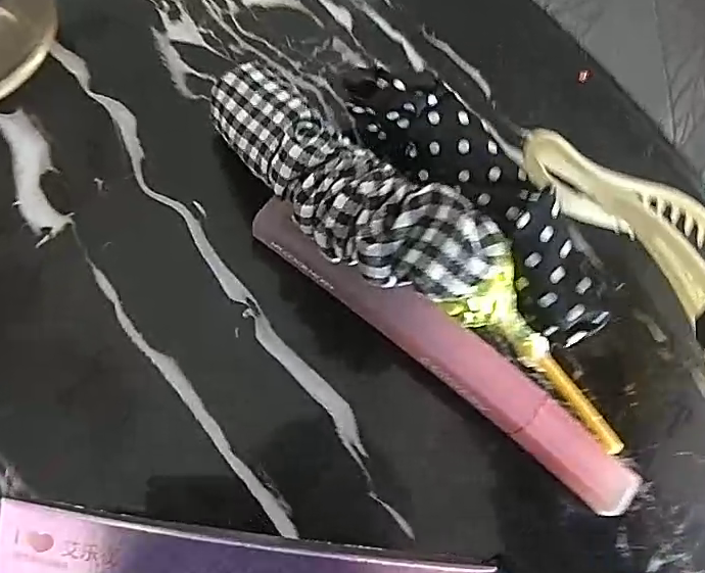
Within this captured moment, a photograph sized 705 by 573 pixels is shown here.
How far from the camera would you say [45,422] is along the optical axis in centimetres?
14.9

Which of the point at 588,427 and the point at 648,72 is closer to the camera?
the point at 588,427

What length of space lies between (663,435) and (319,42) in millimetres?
176

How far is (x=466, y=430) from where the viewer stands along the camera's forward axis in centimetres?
17.2

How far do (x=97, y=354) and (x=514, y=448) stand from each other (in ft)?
0.395

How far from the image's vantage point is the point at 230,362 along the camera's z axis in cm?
16.5

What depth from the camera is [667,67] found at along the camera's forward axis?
346 millimetres

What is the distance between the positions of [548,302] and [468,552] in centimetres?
7.1

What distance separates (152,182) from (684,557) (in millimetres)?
207

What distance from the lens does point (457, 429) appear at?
171mm

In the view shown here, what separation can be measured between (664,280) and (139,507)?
18.8cm

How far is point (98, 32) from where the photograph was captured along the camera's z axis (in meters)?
0.199

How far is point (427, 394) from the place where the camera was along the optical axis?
0.568 feet

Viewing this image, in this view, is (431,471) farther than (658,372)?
No

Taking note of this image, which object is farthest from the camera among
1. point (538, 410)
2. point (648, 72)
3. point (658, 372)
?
point (648, 72)

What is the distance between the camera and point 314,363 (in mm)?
170

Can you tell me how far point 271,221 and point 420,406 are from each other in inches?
2.56

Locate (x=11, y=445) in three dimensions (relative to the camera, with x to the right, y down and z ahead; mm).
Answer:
(-90, 41, 145)

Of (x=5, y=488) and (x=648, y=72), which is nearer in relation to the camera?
(x=5, y=488)

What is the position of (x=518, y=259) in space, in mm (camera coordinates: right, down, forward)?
(46, -8, 170)

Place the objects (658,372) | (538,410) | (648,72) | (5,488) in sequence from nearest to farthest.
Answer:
(5,488) < (538,410) < (658,372) < (648,72)

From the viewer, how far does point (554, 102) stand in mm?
225

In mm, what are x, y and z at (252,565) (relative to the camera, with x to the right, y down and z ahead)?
(-15, 45, 94)
